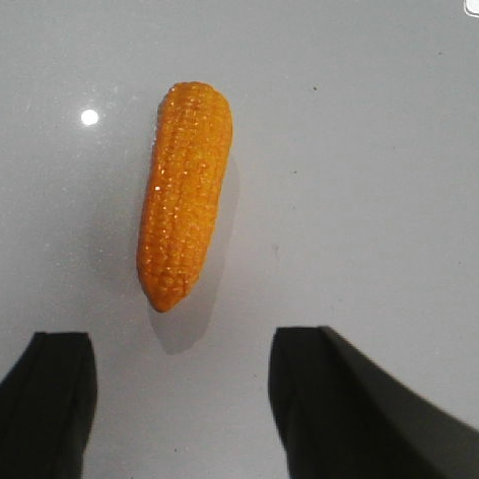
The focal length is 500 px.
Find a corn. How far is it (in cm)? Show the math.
Position in the image: (191, 147)
Opposite edges: (165, 311), (201, 83)
Span in pixels = sqrt((201 - 165)^2 + (311 - 83)^2) = 231 px
Actual span: about 13.3 cm
Depth = focal length * actual span / span in pixels = 500 * 13.3 / 231 = 28.8 cm
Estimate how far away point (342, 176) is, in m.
0.32
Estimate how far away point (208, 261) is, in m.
0.30
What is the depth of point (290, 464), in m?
0.10
